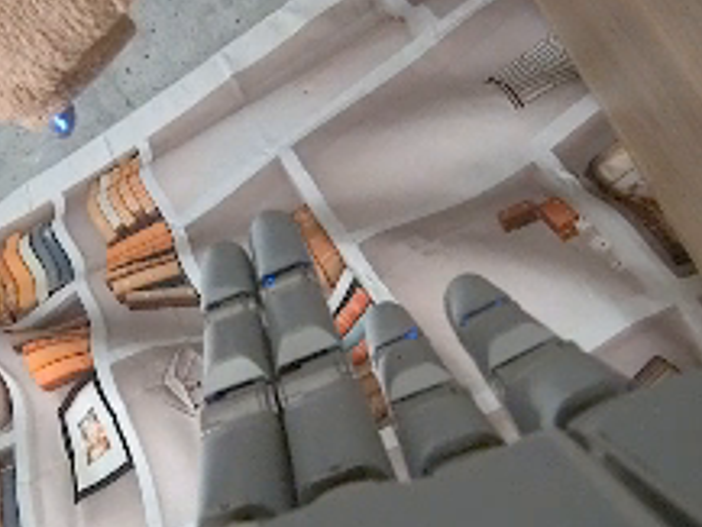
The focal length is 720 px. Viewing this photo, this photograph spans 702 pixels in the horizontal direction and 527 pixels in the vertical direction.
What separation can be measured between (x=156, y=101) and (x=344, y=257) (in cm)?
38.5

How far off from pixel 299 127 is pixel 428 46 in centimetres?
16.0

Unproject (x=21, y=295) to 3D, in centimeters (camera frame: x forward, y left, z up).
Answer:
(88.7, 43.5, -3.8)

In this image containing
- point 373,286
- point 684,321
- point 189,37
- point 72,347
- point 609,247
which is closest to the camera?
point 684,321

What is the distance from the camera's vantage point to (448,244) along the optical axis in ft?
2.287

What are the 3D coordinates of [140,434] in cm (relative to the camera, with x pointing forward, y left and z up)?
(68.9, 21.2, -15.8)

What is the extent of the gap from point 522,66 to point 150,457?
1.690ft

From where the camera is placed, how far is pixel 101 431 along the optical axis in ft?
2.353

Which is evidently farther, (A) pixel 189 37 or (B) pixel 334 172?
(A) pixel 189 37

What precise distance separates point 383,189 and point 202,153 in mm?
247

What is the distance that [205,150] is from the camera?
0.872m

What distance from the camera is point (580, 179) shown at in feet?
2.295

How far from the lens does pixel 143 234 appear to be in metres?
0.862

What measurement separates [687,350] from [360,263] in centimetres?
28.0

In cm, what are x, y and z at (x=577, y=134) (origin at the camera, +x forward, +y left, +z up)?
(71.8, -20.1, 10.8)

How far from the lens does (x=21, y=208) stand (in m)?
0.953

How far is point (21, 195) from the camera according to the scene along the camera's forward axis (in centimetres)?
95.2

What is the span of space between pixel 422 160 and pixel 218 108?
0.947ft

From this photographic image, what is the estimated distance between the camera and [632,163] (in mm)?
694

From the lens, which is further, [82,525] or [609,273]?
[82,525]

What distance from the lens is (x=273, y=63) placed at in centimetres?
91.0

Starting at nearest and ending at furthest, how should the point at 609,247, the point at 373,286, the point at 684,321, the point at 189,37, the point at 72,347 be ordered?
the point at 684,321
the point at 609,247
the point at 373,286
the point at 72,347
the point at 189,37

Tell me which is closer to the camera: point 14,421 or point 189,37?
point 14,421
